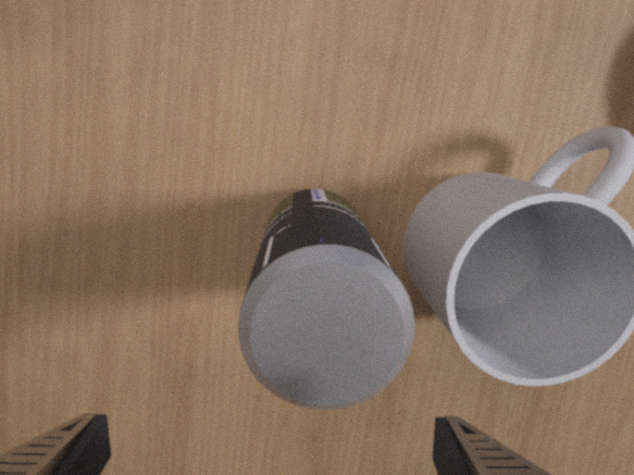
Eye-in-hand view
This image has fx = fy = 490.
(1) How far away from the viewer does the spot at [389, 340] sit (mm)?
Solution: 144 millimetres
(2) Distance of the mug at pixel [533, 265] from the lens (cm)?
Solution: 27.8 centimetres
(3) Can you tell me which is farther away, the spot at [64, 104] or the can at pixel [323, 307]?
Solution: the spot at [64, 104]
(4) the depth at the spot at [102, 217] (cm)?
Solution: 26.7 centimetres
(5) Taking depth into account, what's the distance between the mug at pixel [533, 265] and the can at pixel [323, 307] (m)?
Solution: 0.182 metres
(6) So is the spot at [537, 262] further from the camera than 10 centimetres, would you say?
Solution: yes
